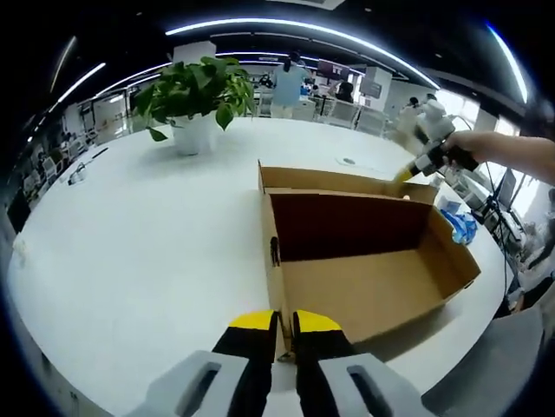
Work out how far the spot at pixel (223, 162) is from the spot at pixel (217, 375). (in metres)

0.468 meters

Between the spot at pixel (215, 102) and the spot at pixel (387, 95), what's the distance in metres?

5.911 meters

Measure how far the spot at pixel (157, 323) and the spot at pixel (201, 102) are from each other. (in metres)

0.450 meters

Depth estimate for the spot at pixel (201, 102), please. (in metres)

0.331 meters

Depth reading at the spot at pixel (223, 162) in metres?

0.435 meters

